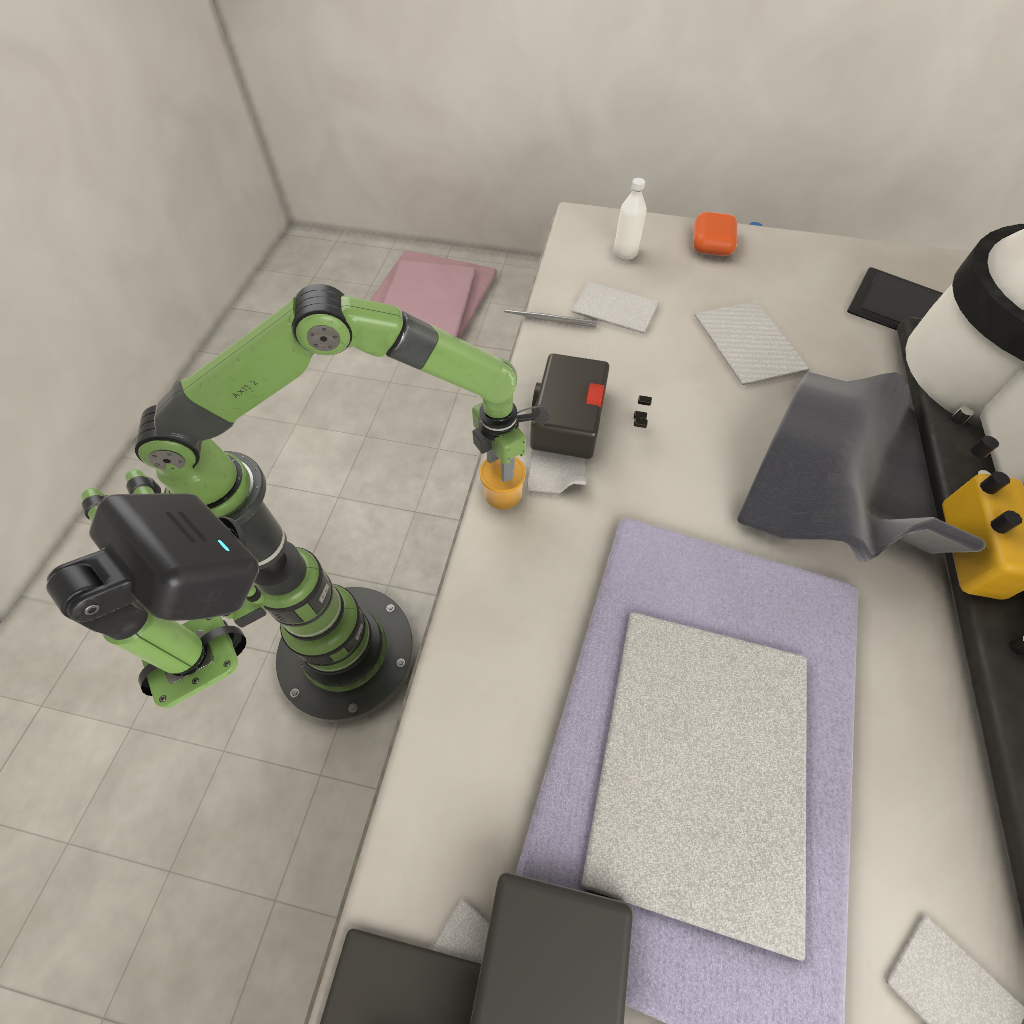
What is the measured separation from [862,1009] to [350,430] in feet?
6.956

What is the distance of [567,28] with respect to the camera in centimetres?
204.0

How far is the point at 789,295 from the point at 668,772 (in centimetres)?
127.0

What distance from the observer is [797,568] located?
1036 millimetres

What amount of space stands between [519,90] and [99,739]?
2743mm

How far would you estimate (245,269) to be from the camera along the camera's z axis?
8.839ft

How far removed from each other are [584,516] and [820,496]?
1.442 ft

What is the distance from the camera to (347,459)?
2.167 meters

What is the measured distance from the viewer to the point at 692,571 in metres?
1.030

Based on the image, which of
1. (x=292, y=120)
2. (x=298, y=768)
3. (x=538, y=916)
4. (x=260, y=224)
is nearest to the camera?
(x=538, y=916)

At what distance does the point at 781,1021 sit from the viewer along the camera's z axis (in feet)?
2.308

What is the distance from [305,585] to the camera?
1244mm

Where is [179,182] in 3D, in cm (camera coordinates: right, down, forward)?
(-132.2, -131.0, 220.8)

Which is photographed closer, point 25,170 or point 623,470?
point 623,470

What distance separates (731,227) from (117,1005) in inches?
99.03

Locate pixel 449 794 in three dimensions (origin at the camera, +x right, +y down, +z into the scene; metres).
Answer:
(-0.097, 0.438, 0.862)

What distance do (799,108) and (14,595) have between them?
129.44 inches

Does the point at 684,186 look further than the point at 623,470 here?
Yes

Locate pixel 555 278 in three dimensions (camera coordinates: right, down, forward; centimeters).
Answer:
(11.9, -63.9, 151.9)

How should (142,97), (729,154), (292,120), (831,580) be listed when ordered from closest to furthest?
(831,580) < (142,97) < (729,154) < (292,120)

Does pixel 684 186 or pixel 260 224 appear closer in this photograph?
pixel 684 186

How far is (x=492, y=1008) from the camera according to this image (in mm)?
663

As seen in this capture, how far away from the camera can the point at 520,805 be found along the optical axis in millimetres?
854
